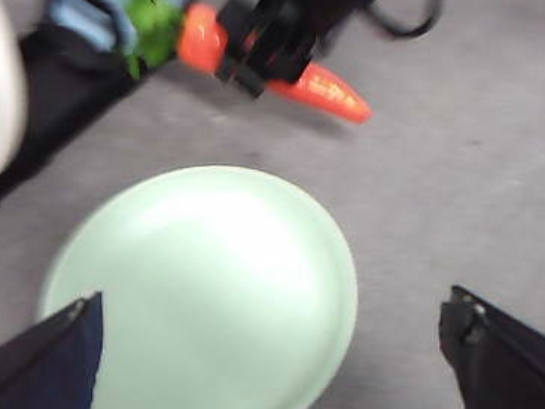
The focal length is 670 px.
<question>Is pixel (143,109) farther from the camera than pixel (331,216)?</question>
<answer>Yes.</answer>
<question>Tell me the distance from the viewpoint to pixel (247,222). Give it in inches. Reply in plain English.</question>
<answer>The camera sees pixel (247,222) at a depth of 19.0 inches.</answer>
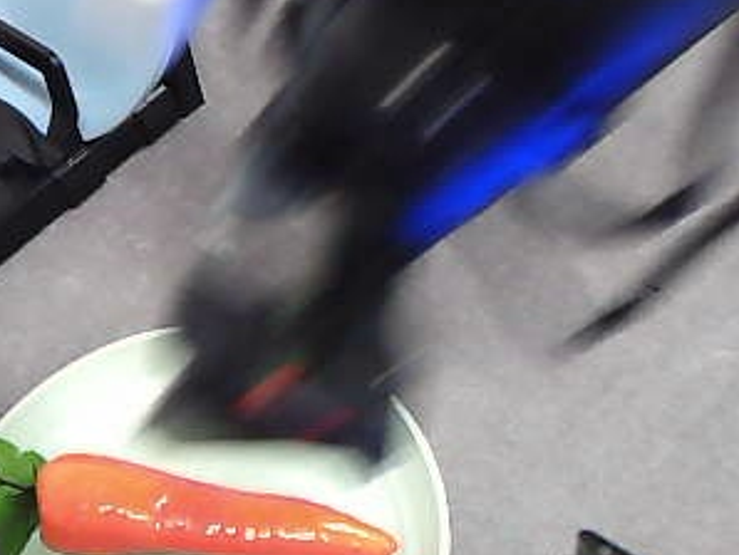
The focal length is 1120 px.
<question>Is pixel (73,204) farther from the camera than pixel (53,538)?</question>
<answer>Yes.</answer>
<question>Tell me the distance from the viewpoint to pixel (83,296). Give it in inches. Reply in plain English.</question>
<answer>The camera sees pixel (83,296) at a depth of 20.8 inches.</answer>
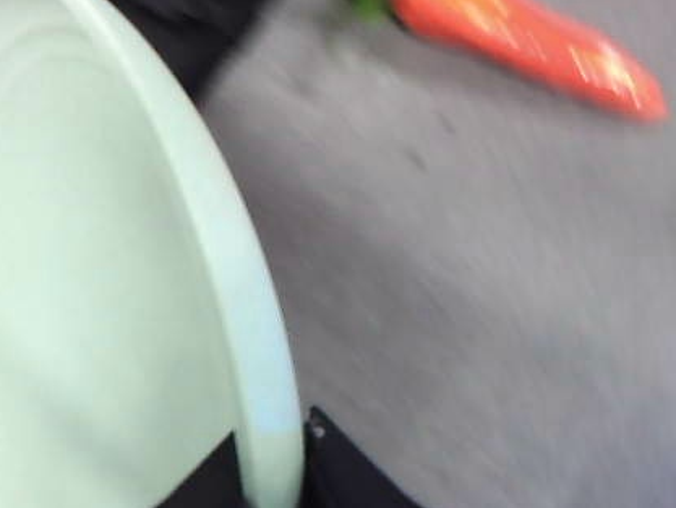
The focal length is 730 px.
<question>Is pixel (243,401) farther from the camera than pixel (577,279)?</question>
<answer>No.</answer>
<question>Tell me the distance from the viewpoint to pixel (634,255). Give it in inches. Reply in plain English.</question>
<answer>The camera sees pixel (634,255) at a depth of 13.5 inches.</answer>
